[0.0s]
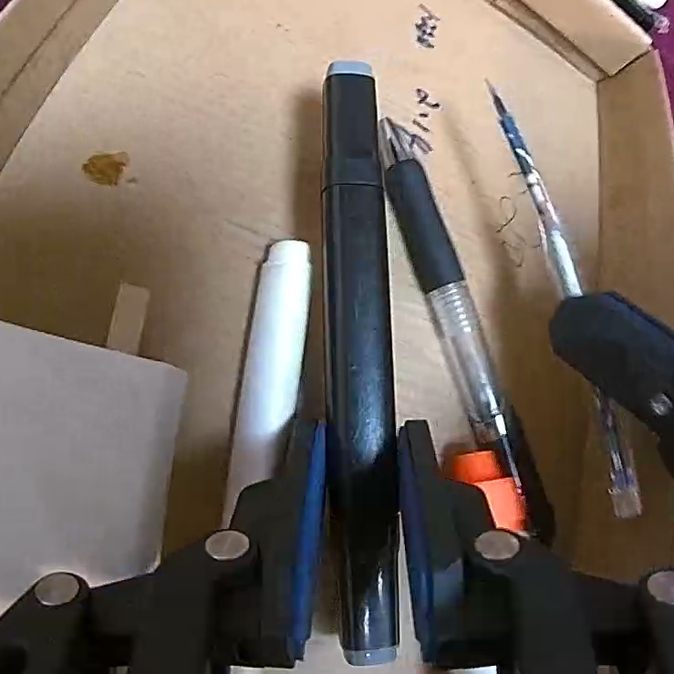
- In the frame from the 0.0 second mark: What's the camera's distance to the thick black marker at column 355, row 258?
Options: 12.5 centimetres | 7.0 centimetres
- 12.5 centimetres
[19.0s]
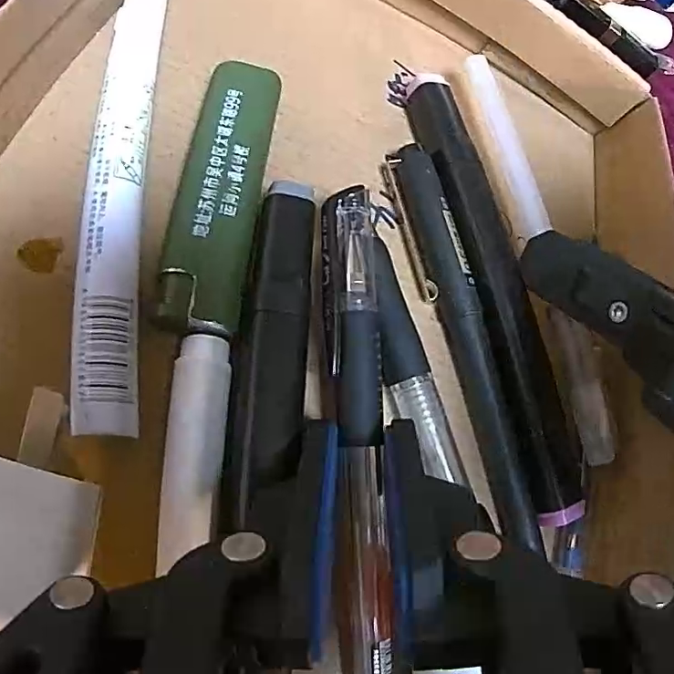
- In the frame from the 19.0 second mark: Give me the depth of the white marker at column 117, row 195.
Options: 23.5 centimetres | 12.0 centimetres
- 12.0 centimetres
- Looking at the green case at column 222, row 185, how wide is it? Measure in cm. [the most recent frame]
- 2.1 centimetres.
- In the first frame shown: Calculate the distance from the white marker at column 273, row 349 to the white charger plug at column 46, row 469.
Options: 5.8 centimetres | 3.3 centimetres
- 5.8 centimetres
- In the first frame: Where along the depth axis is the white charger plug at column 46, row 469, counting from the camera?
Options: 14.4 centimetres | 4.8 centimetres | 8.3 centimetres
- 8.3 centimetres
